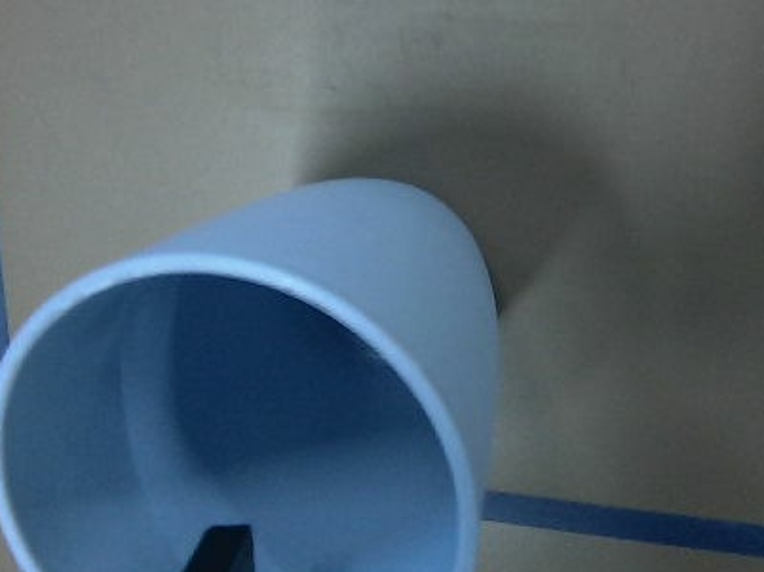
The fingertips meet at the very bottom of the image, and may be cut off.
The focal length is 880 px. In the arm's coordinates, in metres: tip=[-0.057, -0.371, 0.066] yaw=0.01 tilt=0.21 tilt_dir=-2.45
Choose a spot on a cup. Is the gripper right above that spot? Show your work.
Cup: at (280, 371)
Going straight down, the gripper lands at: (543, 377)
Offset right in the picture ~ -0.062 m
Offset up in the picture ~ 0.011 m
Picture right, in the arm's axes = (cos(yaw), sin(yaw)) = (cos(0.01), sin(0.01)) = (1.000, 0.010)
Picture up, in the arm's axes = (-sin(yaw), cos(yaw)) = (-0.010, 1.000)
Move = offset right * picture right + offset up * picture up = -0.062 * (1.000, 0.010) + 0.011 * (-0.010, 1.000) = (-0.062, 0.010) m
New position = tip + move = (-0.057, -0.371) + (-0.062, 0.010) = (-0.119, -0.361) m
Distance to move = sqrt((-0.062)**2 + 0.010**2) = 0.063 m
Lined up (within 0.02 m)? 0.063 >= 0.02, so no
